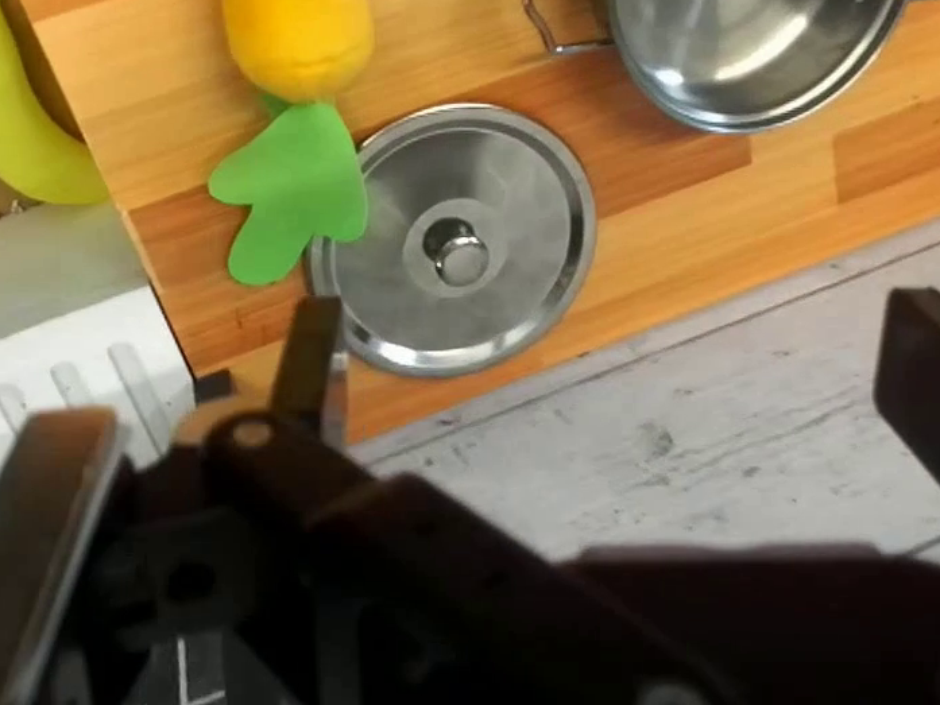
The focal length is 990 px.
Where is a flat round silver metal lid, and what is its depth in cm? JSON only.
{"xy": [468, 208], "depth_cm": 32.0}
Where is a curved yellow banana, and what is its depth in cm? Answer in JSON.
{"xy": [16, 107], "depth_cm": 35.1}
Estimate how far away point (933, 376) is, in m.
0.145
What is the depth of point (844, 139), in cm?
34.9
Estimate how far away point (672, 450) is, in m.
0.306
